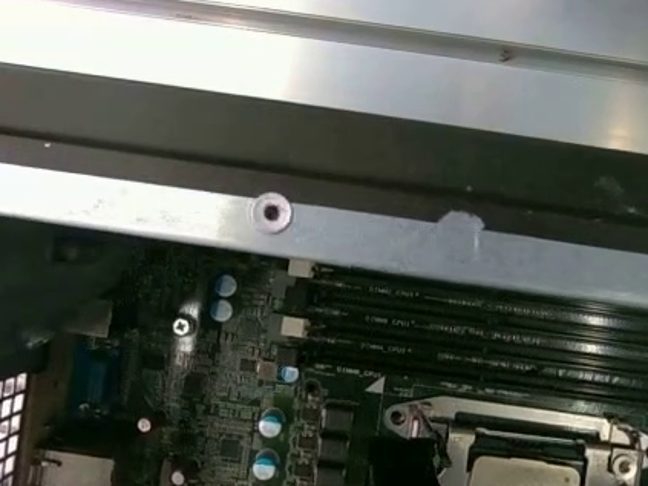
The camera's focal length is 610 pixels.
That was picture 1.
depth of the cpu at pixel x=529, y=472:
21 centimeters
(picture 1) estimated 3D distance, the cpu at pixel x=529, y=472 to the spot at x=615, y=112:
15 centimeters
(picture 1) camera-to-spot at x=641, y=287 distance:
7 centimeters
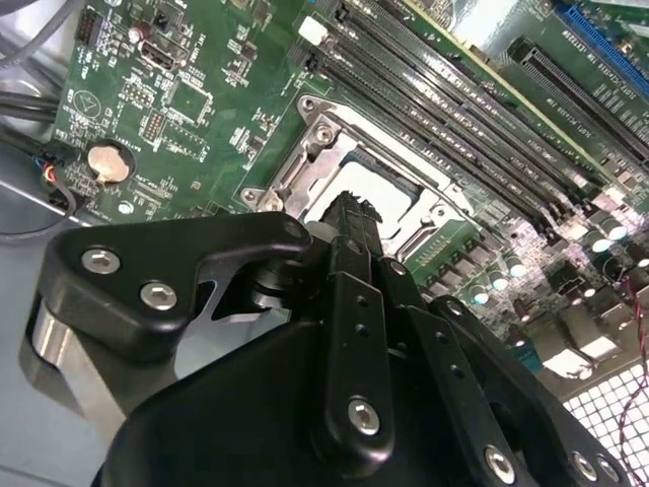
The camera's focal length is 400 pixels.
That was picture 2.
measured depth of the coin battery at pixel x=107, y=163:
20 centimeters
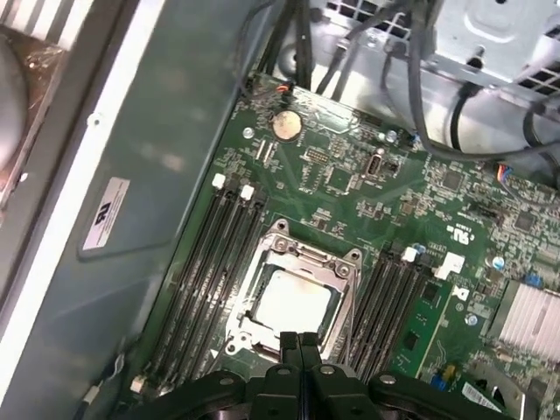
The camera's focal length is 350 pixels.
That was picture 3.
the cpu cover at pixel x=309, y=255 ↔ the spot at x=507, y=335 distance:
14 centimeters
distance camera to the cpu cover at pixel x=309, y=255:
24 centimeters
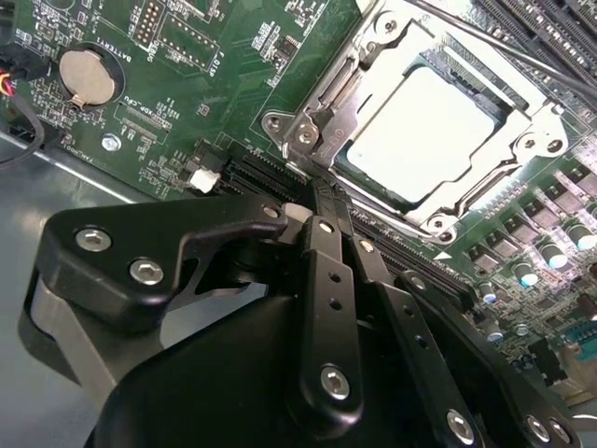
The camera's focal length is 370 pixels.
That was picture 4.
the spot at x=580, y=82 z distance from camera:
13 centimeters
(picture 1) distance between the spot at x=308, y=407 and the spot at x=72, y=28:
18 centimeters
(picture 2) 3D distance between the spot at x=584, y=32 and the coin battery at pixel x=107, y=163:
21 centimeters
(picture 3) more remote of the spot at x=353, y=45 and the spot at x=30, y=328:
The spot at x=353, y=45
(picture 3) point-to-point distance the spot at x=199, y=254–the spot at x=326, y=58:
17 centimeters
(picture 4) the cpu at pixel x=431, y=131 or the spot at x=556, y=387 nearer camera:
The cpu at pixel x=431, y=131
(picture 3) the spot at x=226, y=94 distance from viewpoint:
23 centimeters
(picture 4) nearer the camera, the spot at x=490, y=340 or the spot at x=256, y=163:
The spot at x=256, y=163
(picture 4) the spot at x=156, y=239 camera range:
8 centimeters
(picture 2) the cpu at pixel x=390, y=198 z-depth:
19 centimeters
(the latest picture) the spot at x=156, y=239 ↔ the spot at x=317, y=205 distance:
7 centimeters
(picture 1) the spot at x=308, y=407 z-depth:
22 centimeters
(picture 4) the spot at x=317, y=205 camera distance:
13 centimeters
